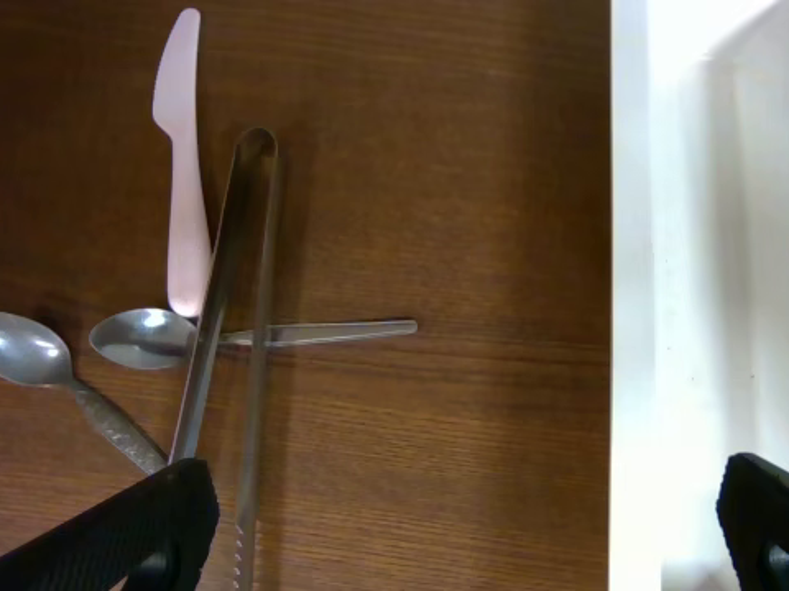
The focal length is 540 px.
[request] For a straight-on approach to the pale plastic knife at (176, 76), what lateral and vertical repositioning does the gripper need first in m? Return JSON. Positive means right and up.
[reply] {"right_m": -0.157, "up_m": 0.054}
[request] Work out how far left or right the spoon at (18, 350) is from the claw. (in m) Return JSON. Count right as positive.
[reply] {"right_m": -0.195}
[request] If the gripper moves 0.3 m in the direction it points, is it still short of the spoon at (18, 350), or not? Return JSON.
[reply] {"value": false}
